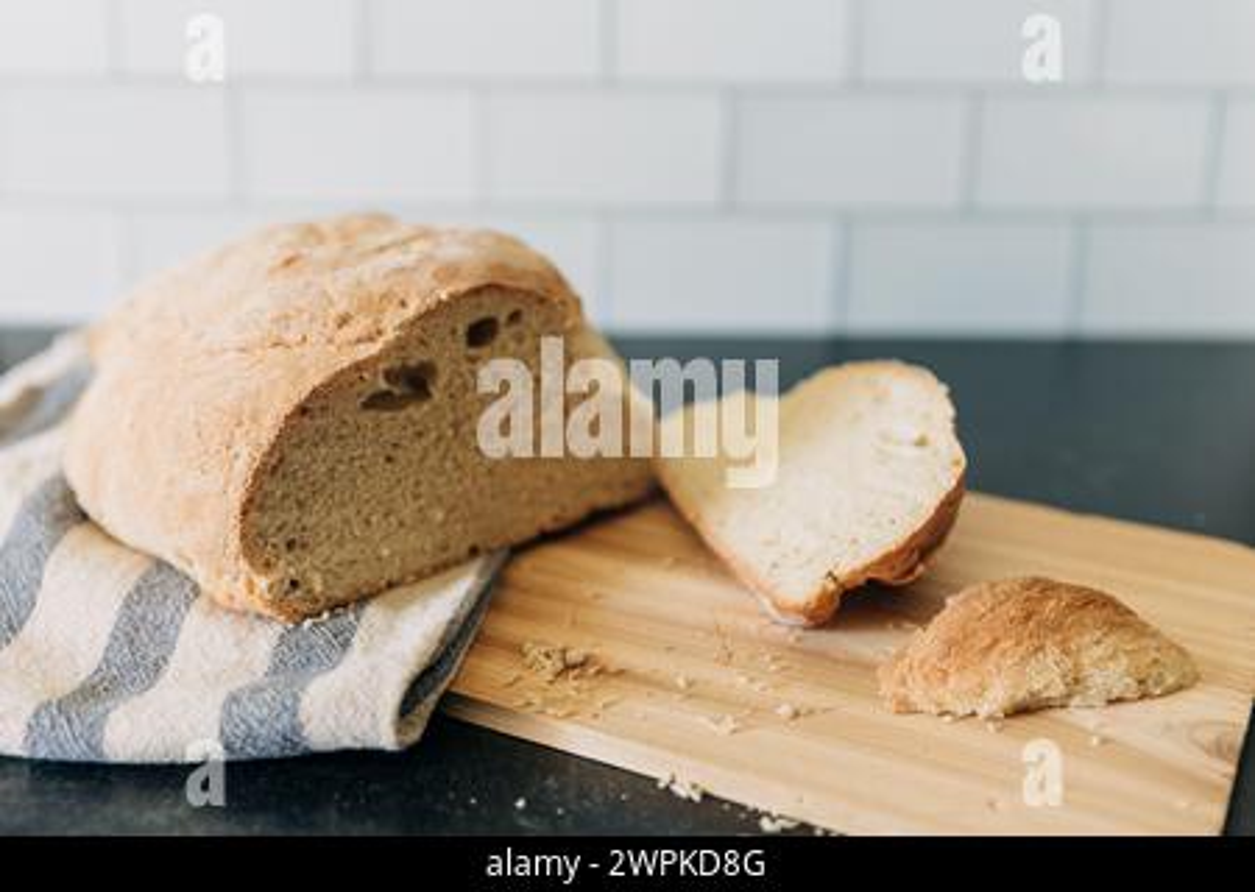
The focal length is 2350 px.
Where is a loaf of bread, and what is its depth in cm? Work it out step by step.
Position in the image: (327, 411)
Endpoints: (71, 450), (612, 355)
Span in the image = sqrt((612 - 71)^2 + (450 - 355)^2) = 549 px
True span: about 21.8 cm
Distance = focal length * true span / span in the image = 2350 * 21.8 / 549 = 93.3 cm
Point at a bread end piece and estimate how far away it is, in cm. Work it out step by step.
Position in the image: (1033, 653)
Endpoints: (879, 670), (1178, 645)
Span in the image = sqrt((1178 - 879)^2 + (670 - 645)^2) = 300 px
True span: about 10.7 cm
Distance = focal length * true span / span in the image = 2350 * 10.7 / 300 = 83.8 cm
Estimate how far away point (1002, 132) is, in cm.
125.2
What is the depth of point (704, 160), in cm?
126.5
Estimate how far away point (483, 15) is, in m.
1.24
